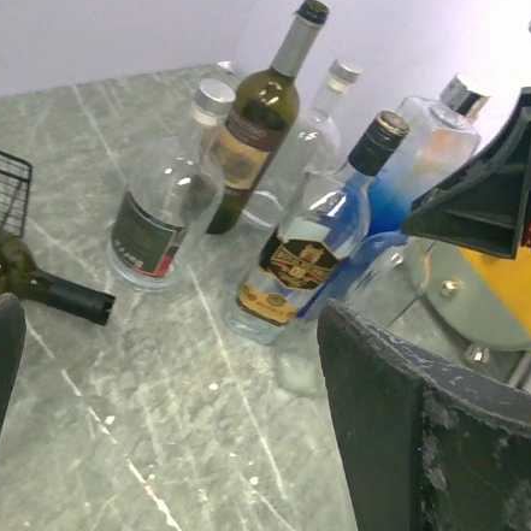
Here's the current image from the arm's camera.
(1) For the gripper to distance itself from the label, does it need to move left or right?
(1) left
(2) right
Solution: 2
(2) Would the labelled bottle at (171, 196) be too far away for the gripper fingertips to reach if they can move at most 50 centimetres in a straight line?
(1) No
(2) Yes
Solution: 1
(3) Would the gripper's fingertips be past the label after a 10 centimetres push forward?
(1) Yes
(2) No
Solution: 2
